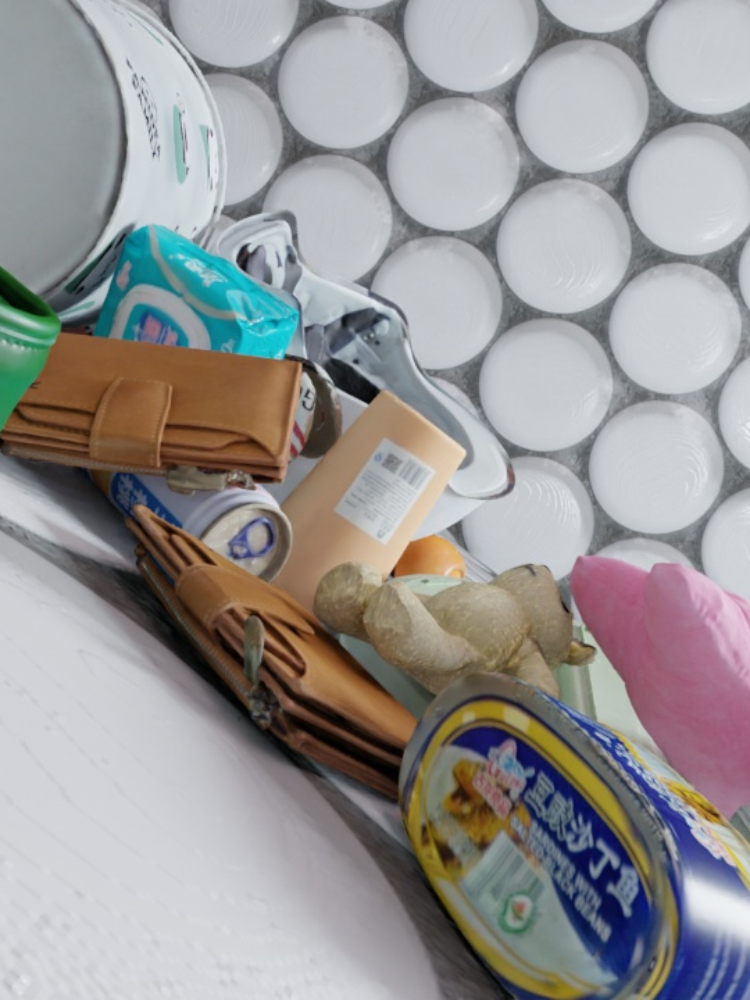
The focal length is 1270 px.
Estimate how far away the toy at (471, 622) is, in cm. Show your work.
Edge pixels: (313, 614), (573, 616)
Physical size ≈ 11.2 cm
Size in pixels = √((573 − 313)² + (616 − 614)²) = 260 px
Depth = focal length × physical size / size in pixels = 1270 × 11.2 / 260 = 54.7 cm
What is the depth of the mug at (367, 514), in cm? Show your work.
Edge pixels: (426, 419), (289, 596)
Physical size ≈ 12.3 cm
Size in pixels = √((426 − 289)² + (596 − 419)²) = 224 px
Depth = focal length × physical size / size in pixels = 1270 × 12.3 / 224 = 69.7 cm
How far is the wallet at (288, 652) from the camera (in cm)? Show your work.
Edge pixels: (127, 516), (396, 786)
Physical size ≈ 14.3 cm
Size in pixels = √((396 − 127)² + (786 − 516)²) = 381 px
Depth = focal length × physical size / size in pixels = 1270 × 14.3 / 381 = 47.7 cm
